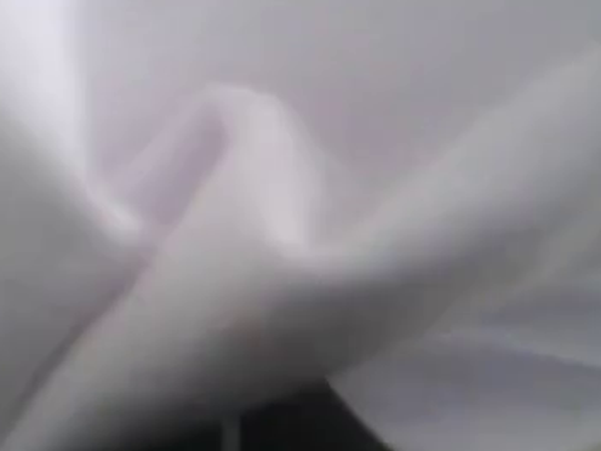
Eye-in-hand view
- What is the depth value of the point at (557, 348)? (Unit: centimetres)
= 14.9
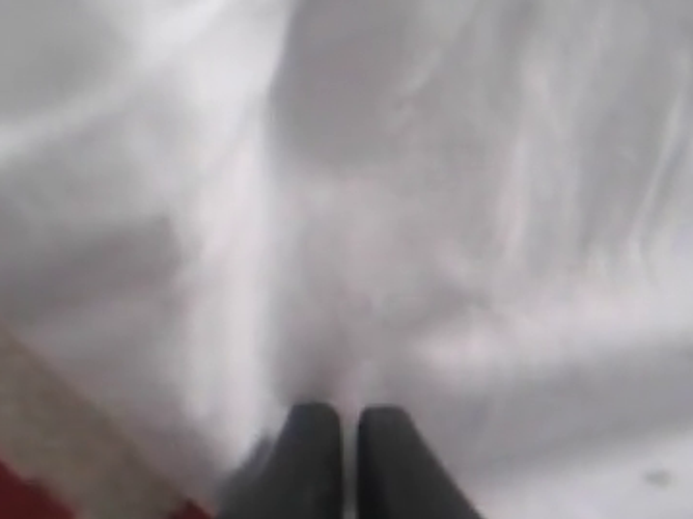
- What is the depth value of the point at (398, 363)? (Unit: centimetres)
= 13.8
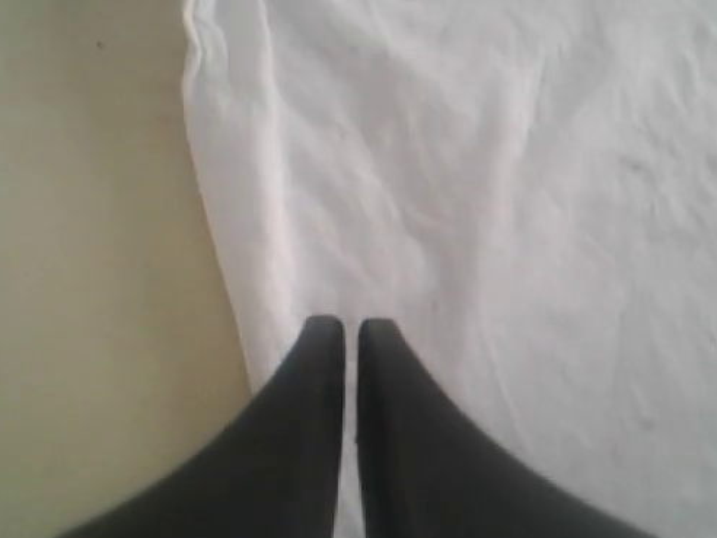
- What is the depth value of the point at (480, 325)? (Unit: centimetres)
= 28.0
